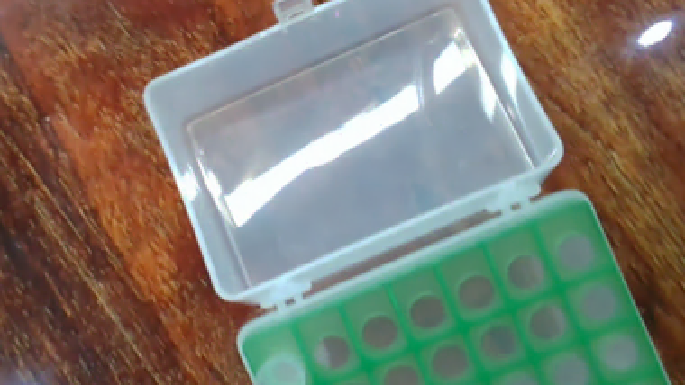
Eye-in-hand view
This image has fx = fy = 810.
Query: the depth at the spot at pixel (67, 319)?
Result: 39.9 centimetres
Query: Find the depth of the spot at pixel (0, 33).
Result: 40.1 centimetres
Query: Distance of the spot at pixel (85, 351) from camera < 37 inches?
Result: yes
